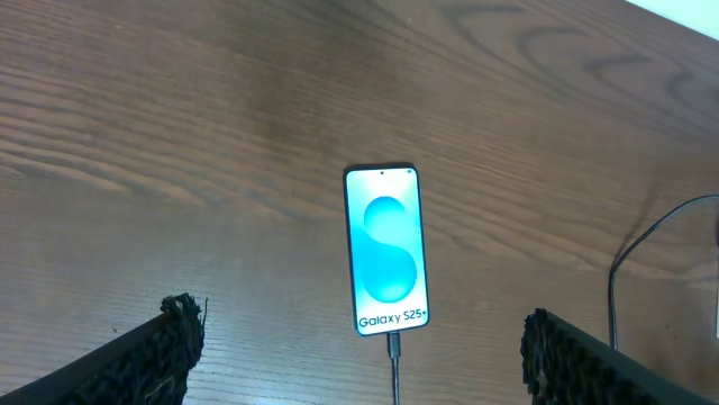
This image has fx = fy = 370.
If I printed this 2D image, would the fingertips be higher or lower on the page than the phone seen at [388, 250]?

In the 2D image, the fingertips appear lower than the phone seen at [388, 250].

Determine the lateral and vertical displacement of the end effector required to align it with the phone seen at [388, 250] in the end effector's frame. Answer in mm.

Go 25 millimetres to the right and 124 millimetres down.

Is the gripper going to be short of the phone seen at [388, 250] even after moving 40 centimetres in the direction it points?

No.

